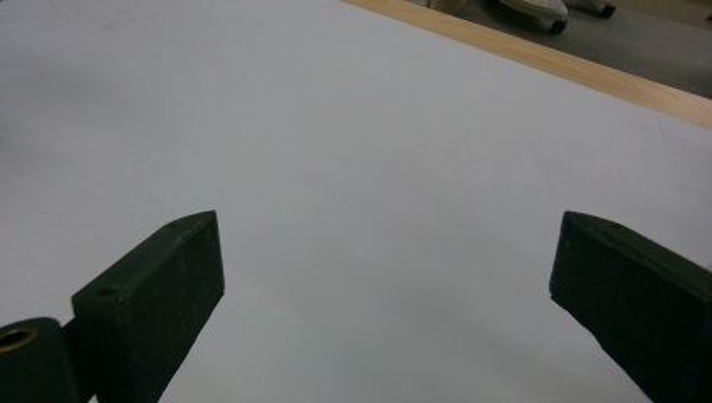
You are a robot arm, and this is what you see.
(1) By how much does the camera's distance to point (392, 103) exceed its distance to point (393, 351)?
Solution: 0.116 m
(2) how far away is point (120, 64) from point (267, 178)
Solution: 0.190 m
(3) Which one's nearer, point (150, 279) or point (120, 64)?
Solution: point (150, 279)
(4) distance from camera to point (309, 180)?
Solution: 0.243 m
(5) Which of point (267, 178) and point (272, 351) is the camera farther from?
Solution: point (267, 178)
